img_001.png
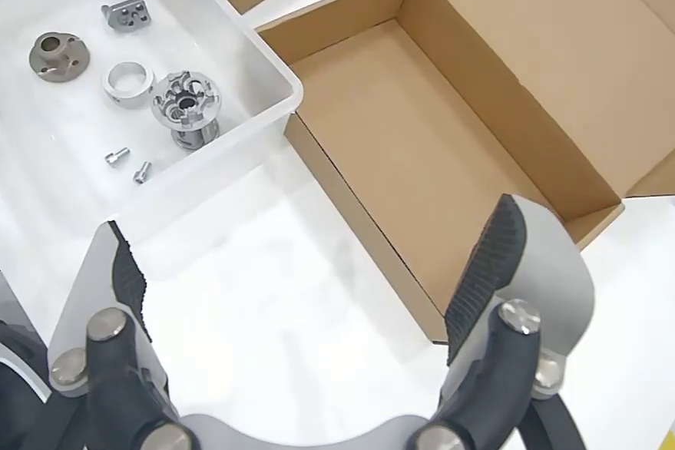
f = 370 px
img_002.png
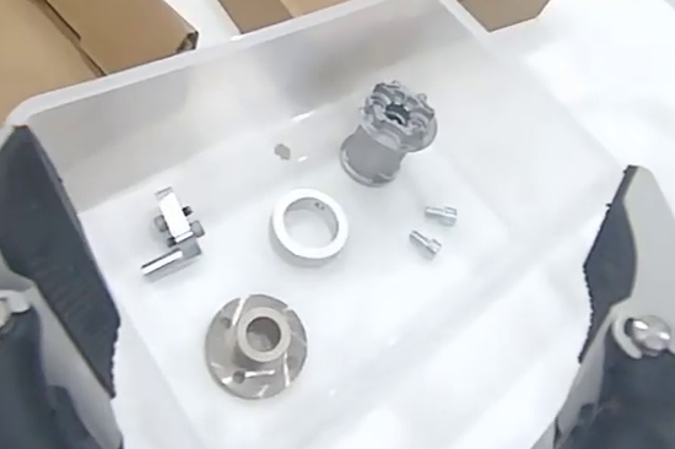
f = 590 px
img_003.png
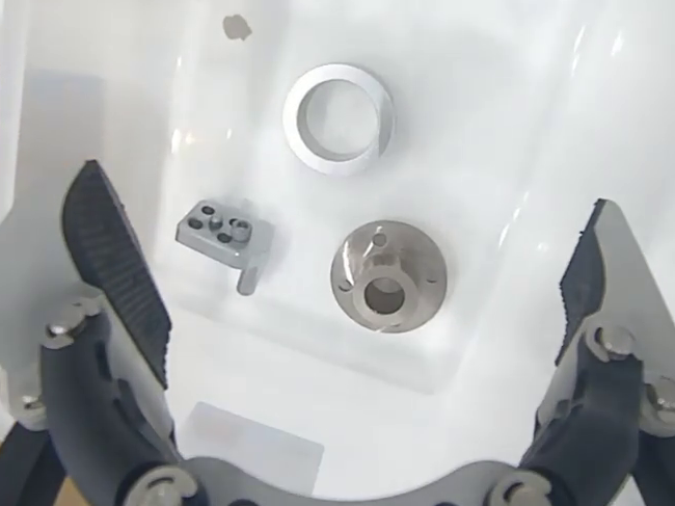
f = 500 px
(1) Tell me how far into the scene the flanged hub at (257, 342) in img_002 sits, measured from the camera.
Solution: 13.0 inches
